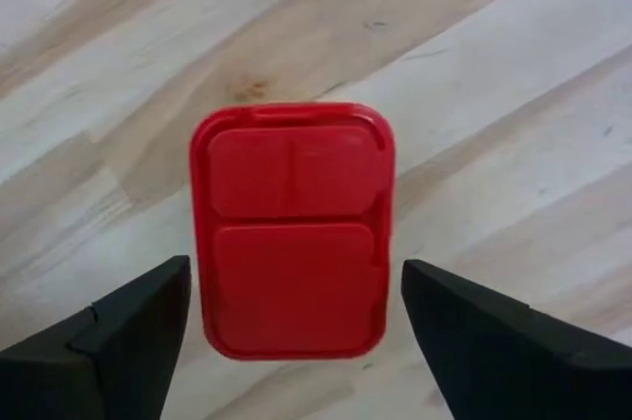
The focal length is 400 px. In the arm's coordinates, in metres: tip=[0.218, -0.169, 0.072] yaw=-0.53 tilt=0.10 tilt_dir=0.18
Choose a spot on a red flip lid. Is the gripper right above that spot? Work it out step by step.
Red flip lid: pixel (292, 160)
Going straight down, the gripper lands at: (299, 274)
Error right in the picture ≈ -0.004 m
Error up in the picture ≈ 0.032 m
Picture right, in the arm's axes = (cos(yaw), sin(yaw)) = (cos(-0.53), sin(-0.53)) = (0.863, -0.506)
Picture up, in the arm's axes = (-sin(yaw), cos(yaw)) = (0.506, 0.863)
Move = error right * picture right + error up * picture up = -0.004 * (0.863, -0.506) + 0.032 * (0.506, 0.863) = (0.013, 0.030) m
New position = tip + move = (0.218, -0.169) + (0.013, 0.030) = (0.231, -0.139) m
Distance to move = sqrt(0.013^2 + 0.030^2) = 0.033 m
Lined up (within 0.02 m)? 0.033 >= 0.02, so no
